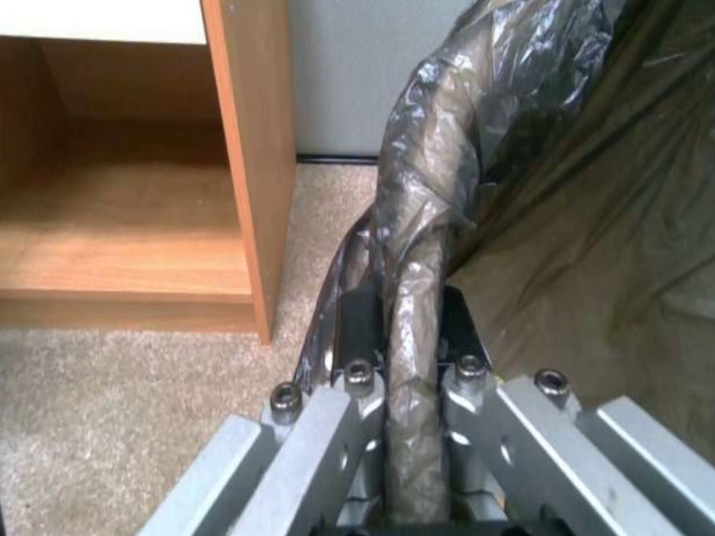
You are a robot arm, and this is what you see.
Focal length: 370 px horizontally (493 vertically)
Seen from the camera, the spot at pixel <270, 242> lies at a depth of 476 mm.
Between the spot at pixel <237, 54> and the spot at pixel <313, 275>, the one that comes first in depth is the spot at pixel <237, 54>.
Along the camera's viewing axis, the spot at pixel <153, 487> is 391 mm out.
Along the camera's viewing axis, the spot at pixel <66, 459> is 400 mm out.
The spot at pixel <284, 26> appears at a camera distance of 527 mm.
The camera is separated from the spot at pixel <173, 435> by 423 mm.
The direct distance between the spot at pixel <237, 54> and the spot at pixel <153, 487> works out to 329 mm.
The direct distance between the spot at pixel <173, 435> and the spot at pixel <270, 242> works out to 197 mm.
